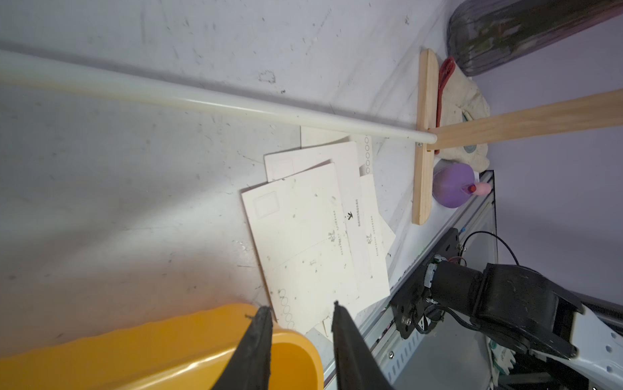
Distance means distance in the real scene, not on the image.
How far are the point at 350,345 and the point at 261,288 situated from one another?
0.136 meters

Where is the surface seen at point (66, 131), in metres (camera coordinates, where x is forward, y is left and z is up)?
(0.116, 0.131, 0.032)

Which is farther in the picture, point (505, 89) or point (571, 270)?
point (571, 270)

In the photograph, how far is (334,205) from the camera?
22.8 centimetres

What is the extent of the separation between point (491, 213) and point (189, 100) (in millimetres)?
656

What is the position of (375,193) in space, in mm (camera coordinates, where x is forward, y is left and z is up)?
(258, -72, 2)

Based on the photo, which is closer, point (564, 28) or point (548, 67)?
point (564, 28)

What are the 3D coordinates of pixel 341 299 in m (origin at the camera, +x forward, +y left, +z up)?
(0.245, -0.032, -0.105)

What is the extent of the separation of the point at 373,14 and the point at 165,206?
0.904 feet

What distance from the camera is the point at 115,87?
126 mm

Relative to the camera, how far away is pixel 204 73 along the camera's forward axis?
15.4 cm

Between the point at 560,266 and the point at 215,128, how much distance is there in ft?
2.440

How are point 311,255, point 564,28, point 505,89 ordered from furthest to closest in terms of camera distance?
point 505,89 > point 564,28 > point 311,255

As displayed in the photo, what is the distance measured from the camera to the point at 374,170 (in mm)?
276

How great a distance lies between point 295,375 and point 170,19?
238mm

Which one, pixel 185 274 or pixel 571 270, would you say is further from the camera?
pixel 571 270

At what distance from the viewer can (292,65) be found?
0.637 ft

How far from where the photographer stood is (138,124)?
0.134m

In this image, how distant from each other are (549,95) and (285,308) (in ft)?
1.841

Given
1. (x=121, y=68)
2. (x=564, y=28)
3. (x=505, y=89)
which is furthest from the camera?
(x=505, y=89)

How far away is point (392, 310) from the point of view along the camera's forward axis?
0.326 m

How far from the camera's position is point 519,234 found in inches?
21.65

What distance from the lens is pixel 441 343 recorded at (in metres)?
0.434
